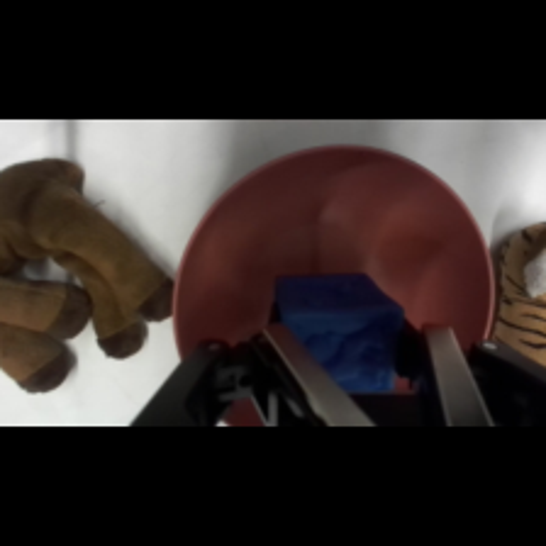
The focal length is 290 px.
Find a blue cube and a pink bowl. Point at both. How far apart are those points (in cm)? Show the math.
Blue cube: at (349, 327), depth ~ 12.2 cm
Pink bowl: at (379, 215), depth ~ 18.6 cm
Gap in the image plane ~ 6.9 cm
Depth gap = 18.6 - 12.2 = 6.4 cm
Straight-line distance = sqrt(gap in the image plane**2 + depth gap**2) = sqrt(6.9**2 + 6.4**2) = 9.4 cm
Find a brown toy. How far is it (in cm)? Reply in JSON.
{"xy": [45, 213], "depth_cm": 15.4}
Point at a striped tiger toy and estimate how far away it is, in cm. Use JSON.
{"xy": [520, 325], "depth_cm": 20.6}
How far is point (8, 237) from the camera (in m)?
0.15
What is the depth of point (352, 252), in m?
0.21
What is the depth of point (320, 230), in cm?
20.2
